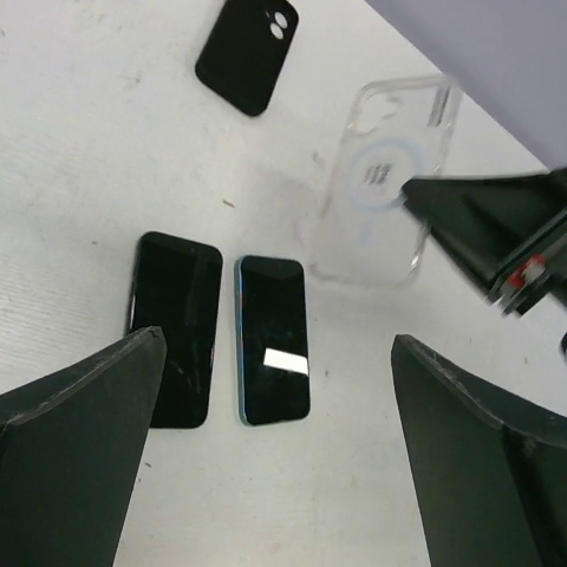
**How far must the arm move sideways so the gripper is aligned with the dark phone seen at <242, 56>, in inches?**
Left: 1.9 inches

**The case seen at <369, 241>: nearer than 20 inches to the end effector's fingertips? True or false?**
True

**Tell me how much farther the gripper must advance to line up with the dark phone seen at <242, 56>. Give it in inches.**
Approximately 14.6 inches

